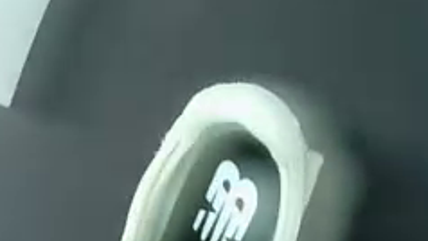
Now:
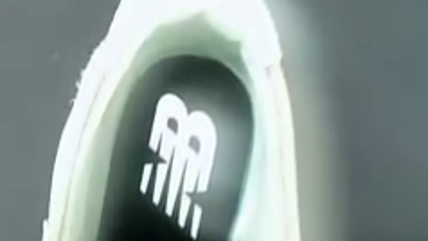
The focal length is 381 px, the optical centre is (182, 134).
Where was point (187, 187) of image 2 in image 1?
[227, 234]
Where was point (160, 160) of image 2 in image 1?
[212, 210]
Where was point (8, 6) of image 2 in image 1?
[128, 50]
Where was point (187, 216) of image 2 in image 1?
out of view
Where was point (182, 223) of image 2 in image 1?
out of view
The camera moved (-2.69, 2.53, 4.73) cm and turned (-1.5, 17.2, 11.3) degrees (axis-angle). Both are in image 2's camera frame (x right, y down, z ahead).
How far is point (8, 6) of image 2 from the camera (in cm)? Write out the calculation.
In image 1: (128, 50)
Lens distortion: too large to triangulate
Estimated depth ≈ 20.6 cm
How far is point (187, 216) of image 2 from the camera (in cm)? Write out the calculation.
In image 1: out of view, so can't triangulate
Estimated depth ≈ 15.9 cm
